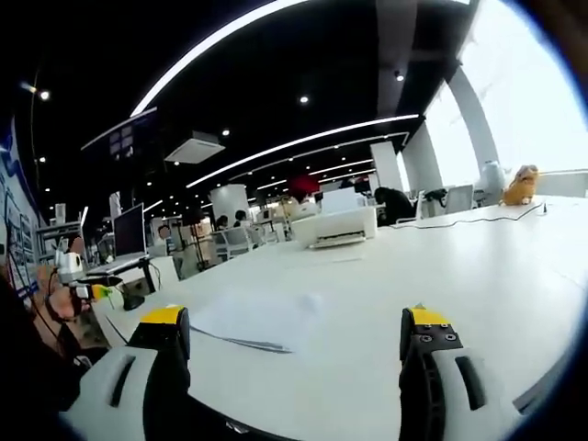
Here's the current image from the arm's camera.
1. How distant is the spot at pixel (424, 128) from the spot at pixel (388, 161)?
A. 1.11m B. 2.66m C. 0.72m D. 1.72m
D
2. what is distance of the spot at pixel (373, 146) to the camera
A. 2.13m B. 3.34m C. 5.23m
C
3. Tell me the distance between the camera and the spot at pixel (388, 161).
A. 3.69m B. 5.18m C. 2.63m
B
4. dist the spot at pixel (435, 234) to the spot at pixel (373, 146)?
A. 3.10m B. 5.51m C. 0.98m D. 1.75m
B
